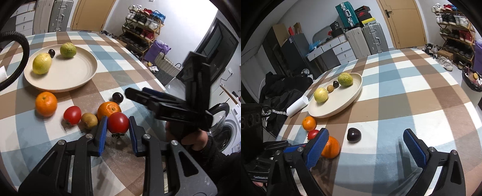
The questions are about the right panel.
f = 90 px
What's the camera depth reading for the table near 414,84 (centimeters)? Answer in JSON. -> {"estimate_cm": 20.3}
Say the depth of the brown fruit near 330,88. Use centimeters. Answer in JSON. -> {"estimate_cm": 30.7}
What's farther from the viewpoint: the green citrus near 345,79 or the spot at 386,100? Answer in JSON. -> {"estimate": "green citrus near 345,79"}
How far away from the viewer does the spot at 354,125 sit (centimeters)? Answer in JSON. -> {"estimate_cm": 18.2}
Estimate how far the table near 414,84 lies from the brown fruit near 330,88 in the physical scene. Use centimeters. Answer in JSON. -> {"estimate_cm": 26.6}
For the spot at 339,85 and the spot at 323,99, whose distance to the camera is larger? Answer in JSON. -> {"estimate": "spot at 339,85"}
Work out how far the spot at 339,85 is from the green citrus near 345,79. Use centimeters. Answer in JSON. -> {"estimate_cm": 6.7}
